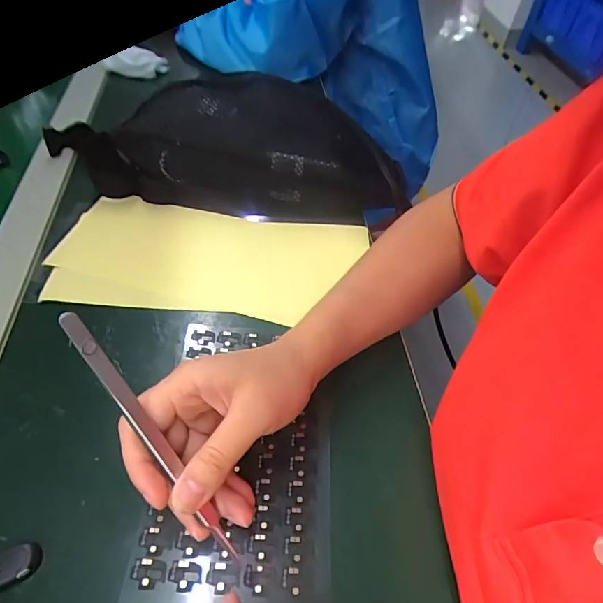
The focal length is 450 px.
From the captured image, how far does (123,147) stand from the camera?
0.439 metres

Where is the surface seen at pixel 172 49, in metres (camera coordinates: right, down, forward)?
(-0.205, -0.400, 0.715)

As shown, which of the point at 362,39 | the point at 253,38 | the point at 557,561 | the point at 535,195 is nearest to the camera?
the point at 557,561

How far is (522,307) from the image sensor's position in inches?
8.93

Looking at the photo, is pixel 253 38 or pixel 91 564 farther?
pixel 253 38

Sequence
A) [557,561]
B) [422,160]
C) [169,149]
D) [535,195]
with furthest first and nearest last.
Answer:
[422,160] → [169,149] → [535,195] → [557,561]

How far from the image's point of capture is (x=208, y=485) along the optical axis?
0.226 metres

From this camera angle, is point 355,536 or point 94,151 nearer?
point 355,536

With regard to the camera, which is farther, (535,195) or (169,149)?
(169,149)

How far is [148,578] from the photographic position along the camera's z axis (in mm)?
243

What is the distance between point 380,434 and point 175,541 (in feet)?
0.479

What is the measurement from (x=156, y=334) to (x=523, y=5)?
2.733m

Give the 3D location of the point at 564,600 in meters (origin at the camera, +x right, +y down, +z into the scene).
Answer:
(0.094, 0.107, 0.162)

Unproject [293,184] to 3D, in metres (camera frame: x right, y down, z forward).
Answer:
(-0.007, -0.113, 0.434)

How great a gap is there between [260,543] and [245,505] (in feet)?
0.087

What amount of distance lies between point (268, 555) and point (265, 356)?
0.367ft

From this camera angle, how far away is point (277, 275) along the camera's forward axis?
44.9 centimetres

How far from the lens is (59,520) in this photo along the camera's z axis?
26.0cm

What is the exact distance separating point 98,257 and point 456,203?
0.306 meters

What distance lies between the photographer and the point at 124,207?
1.462 feet

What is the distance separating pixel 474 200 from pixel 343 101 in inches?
21.53

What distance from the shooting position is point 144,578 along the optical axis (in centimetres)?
24.3

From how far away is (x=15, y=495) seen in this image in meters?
0.266
